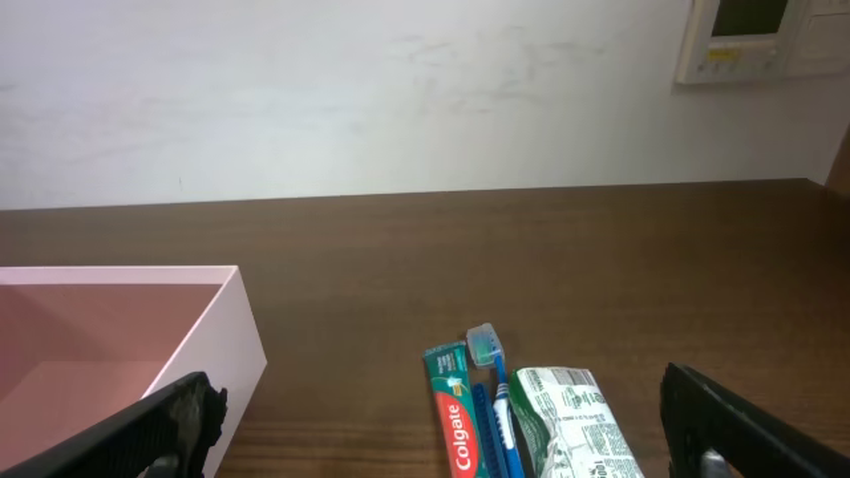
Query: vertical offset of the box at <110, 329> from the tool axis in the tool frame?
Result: Shift 131 millimetres down.
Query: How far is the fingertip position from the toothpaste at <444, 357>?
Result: roughly 237 millimetres
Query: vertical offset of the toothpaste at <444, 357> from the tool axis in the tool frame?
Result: Move 146 millimetres down.
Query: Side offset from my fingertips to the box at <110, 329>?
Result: Approximately 241 millimetres left.
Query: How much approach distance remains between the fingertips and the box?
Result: Roughly 197 millimetres ahead of the tips.
